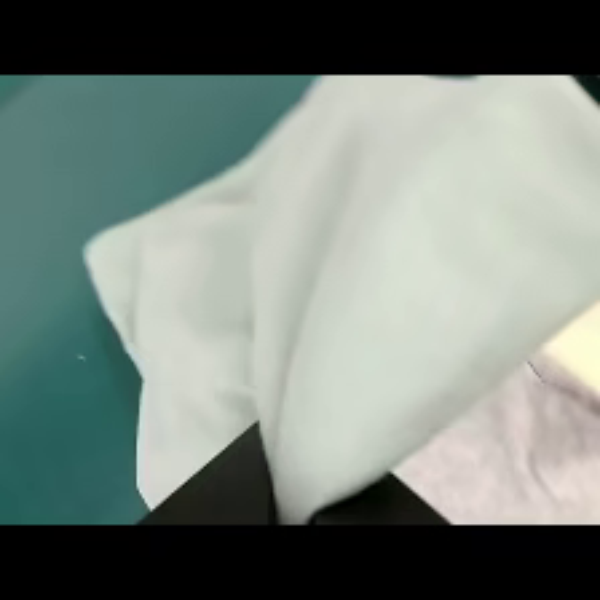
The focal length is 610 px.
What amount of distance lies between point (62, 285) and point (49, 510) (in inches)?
7.10

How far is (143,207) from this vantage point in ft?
1.73

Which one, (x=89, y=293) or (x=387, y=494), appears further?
(x=89, y=293)

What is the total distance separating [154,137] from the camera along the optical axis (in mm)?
541

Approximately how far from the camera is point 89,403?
0.48 metres

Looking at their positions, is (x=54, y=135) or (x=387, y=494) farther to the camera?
(x=54, y=135)

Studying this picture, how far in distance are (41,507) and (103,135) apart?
326 mm

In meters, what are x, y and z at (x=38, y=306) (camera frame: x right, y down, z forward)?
(-0.183, -0.022, 0.510)

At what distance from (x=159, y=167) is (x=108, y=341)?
0.16 m

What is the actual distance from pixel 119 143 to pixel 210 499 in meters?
0.50

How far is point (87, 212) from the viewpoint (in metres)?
0.53

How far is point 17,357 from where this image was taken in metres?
0.51

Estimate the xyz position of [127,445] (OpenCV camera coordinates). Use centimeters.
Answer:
(-10.1, 8.6, 46.9)

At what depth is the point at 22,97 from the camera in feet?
1.93

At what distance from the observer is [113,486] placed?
468mm

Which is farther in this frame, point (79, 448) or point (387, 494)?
point (79, 448)

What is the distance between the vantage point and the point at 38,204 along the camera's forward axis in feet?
1.82

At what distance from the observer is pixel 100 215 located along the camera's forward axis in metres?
0.53

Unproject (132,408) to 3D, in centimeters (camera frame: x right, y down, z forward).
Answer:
(-9.8, 5.8, 47.3)

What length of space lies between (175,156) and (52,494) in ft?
0.97

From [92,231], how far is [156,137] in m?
0.10
